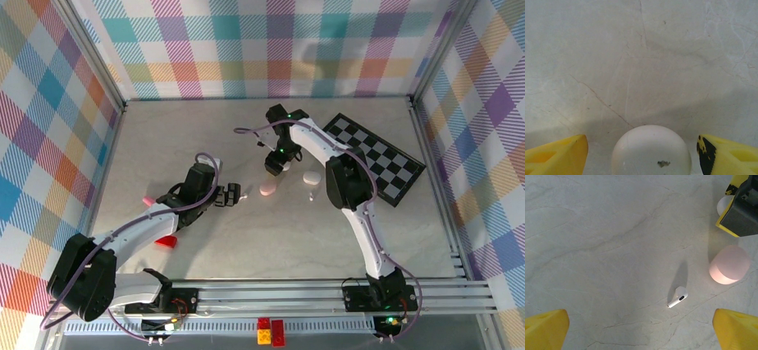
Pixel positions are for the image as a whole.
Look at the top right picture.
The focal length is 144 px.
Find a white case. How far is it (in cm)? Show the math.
Location: (650, 149)
Opposite edges: (613, 149), (688, 149)
Size in the image = 688 - 613 = 75 px
Actual size ≈ 4.3 cm
Depth = focal length × actual size / size in the image = 144 × 4.3 / 75 = 8.3 cm
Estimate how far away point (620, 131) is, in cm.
9.6
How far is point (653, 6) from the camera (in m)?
0.074
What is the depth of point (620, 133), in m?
0.096
